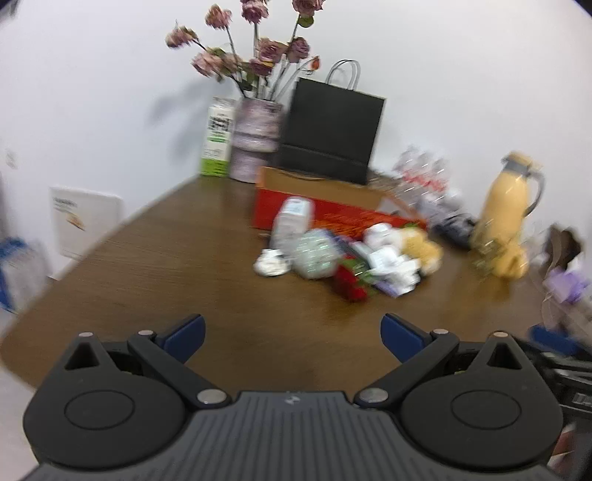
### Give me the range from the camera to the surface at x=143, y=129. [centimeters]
about 78.4 centimeters

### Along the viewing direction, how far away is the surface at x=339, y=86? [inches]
about 29.0 inches

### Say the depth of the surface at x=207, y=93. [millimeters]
about 746 millimeters

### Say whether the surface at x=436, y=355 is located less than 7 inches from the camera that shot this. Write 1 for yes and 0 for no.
1

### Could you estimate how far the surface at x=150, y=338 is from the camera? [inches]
about 3.6 inches

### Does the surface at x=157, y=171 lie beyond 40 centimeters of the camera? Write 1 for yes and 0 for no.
1

